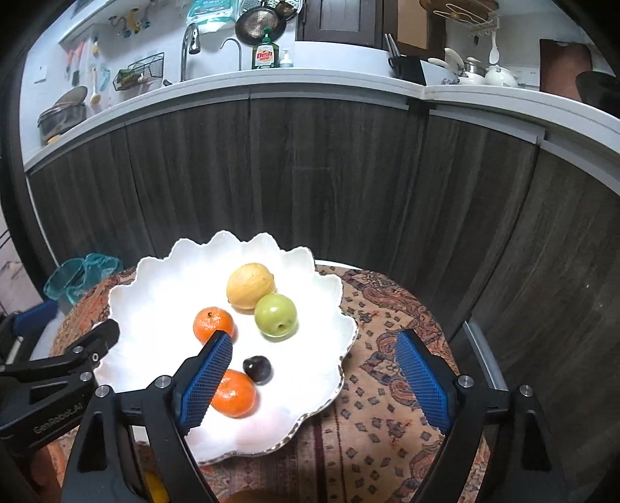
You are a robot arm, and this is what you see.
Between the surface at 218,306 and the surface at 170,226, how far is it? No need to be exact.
about 535 mm

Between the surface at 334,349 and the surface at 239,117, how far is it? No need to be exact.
about 562 mm

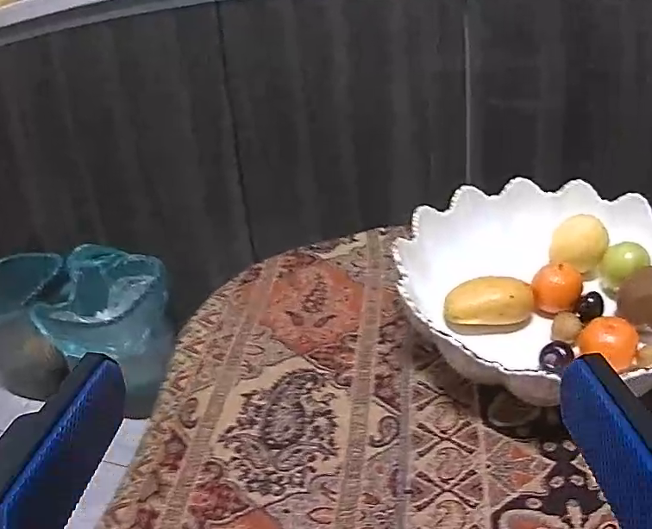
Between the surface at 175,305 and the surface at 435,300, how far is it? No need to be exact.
about 805 mm

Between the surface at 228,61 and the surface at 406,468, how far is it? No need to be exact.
about 723 mm

